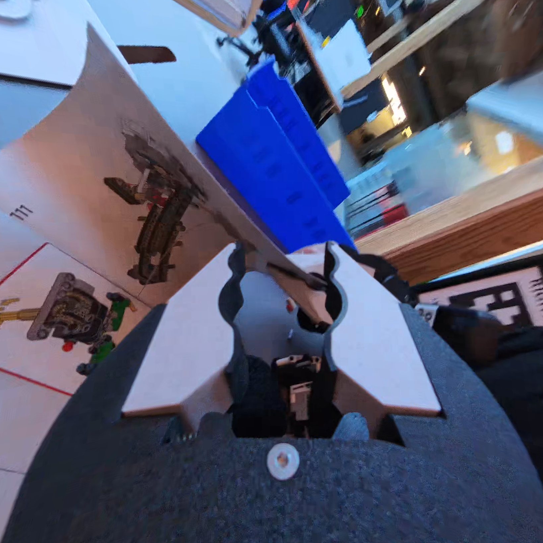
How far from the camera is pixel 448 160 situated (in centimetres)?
391.7

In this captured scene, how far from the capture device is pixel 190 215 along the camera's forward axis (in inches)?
8.26

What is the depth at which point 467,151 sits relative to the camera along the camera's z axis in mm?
3853

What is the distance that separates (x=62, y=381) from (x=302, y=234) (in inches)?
13.26

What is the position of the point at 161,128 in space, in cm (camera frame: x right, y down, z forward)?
(-6.4, -8.5, 16.5)

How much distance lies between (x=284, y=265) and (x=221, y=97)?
40.6cm

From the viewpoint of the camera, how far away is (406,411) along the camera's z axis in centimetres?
6.0

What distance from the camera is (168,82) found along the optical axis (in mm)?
352

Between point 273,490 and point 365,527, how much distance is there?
0.60 inches

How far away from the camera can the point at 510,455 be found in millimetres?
51

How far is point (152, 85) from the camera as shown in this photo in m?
0.322

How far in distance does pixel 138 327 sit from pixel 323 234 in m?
0.352

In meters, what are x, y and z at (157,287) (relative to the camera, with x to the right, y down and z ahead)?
(-0.088, 0.013, 0.217)

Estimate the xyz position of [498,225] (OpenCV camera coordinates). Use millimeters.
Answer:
(651, -132, 730)

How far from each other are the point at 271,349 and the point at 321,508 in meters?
0.277

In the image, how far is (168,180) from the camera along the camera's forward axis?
19.8 cm

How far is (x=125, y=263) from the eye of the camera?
0.668 feet

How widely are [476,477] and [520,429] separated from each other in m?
0.391
